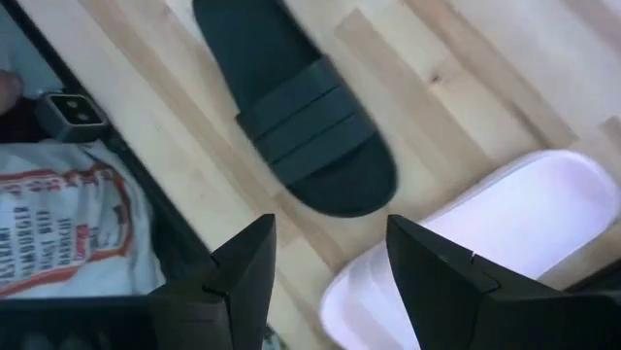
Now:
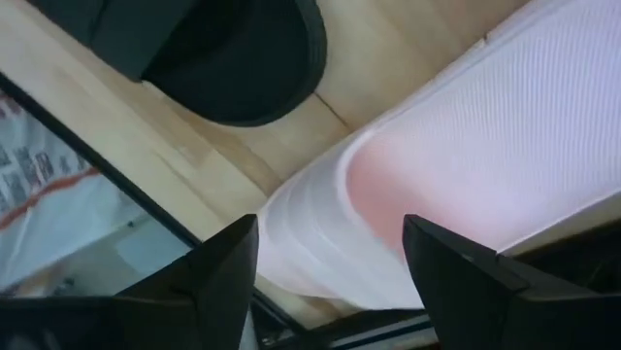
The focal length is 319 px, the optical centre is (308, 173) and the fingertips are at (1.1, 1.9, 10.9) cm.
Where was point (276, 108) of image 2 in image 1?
[363, 209]
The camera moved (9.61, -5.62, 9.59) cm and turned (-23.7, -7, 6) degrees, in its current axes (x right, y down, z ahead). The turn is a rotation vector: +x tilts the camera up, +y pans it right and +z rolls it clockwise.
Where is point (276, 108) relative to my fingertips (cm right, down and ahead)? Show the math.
Same point in image 1: (363, 209)
Lens distortion: small
With the camera's turn undone = (363, 209) rotated by (23.7, 7, -6) degrees = (405, 64)
Disparity in x = 405 - 276 = 129 px
Pixels from centre = 405 - 308 = 97 px
Depth = (focal length · move right - pixels from centre · move ahead) / disparity = (319 · 9.61 - 97 · 9.59) / 129 = (3065.59 - 930.23) / 129 = 2135.36 / 129 = 16.6 cm
Right of the camera = (x - centre x) · depth / focal length = (276 - 308) · 16.6 / 319 = -1.7 cm
Down from the camera = (y - centre y) · depth / focal length = (108 - 173) · 16.6 / 319 = -3.4 cm
Offset = (right, down, depth) - fingertips = (-1.7, -3.4, 16.6) - (1.1, 1.9, 10.9) = (-2.8, -5.3, 5.7) cm
If I closed now, would that point be between the fingertips? no
